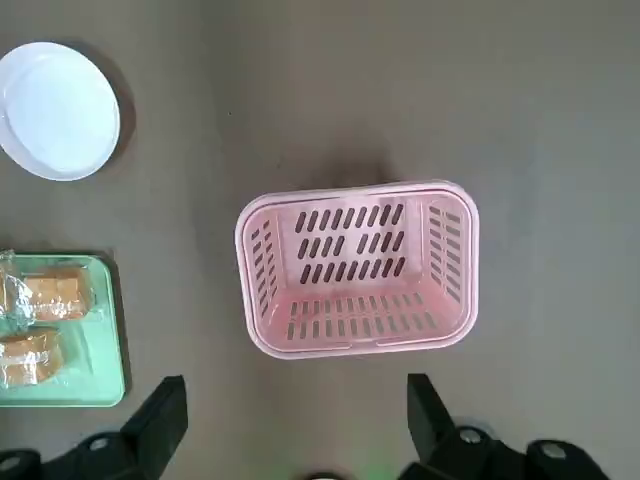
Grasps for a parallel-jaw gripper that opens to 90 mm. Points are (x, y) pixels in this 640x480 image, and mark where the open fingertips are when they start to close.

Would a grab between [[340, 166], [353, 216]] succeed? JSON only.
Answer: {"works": true}

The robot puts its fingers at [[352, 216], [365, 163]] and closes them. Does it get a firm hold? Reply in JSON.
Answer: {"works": true}

